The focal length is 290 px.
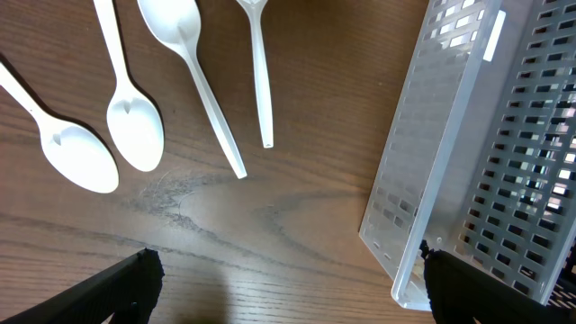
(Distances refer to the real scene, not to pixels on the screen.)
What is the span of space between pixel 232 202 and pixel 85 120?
4.98 inches

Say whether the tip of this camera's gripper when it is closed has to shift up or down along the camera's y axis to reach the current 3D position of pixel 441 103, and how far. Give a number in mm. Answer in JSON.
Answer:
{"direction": "up", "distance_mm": 73}

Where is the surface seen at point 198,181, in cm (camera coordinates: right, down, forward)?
(-7.5, 1.6, 24.0)

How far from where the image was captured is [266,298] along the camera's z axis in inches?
10.78

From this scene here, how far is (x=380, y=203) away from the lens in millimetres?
254

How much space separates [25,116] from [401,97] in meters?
0.29

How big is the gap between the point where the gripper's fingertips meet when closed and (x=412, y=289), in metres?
0.14

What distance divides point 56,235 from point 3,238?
3.5 centimetres

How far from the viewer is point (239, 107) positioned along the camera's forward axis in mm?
236

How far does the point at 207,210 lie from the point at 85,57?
0.474 feet

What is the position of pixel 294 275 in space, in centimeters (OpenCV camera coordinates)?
(0.5, 10.7, 27.5)

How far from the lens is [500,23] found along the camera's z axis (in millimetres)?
266

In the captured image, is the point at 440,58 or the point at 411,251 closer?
the point at 411,251

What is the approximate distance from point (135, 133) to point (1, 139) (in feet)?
0.30

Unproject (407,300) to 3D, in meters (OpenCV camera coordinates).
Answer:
(0.076, 0.089, 0.188)

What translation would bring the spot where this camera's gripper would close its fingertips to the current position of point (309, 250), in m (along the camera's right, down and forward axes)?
(0.019, 0.049, 0.178)

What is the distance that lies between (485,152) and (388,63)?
0.441ft

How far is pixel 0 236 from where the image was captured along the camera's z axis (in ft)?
0.72

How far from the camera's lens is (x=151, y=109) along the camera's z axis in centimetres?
21.9

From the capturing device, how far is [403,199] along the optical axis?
21.7 centimetres

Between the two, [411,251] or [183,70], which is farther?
[183,70]

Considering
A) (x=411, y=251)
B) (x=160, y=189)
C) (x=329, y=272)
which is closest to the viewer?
(x=411, y=251)

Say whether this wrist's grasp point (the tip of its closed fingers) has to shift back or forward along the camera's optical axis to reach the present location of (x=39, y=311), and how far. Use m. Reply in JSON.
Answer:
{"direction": "back", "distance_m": 0.038}

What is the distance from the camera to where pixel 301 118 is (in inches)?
9.76

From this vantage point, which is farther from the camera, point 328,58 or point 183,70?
point 328,58

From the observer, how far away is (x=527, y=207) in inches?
9.32

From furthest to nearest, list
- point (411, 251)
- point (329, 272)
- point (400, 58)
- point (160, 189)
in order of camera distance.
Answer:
point (329, 272) → point (400, 58) → point (160, 189) → point (411, 251)
